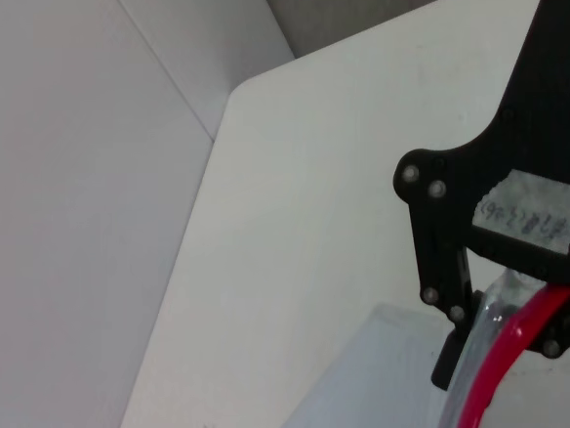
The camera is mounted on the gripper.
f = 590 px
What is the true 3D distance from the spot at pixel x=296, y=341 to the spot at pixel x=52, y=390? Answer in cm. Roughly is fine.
~16 centimetres

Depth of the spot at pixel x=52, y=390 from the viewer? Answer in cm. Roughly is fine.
The camera is 37 centimetres from the spot at pixel x=52, y=390.

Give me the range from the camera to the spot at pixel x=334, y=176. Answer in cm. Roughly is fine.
The camera is 50 centimetres from the spot at pixel x=334, y=176.

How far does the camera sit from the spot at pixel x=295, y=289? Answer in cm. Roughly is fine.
It's roughly 43 centimetres from the lens.

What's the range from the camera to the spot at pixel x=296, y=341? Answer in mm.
Looks like 394 millimetres.

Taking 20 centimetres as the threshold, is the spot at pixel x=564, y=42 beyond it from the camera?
No

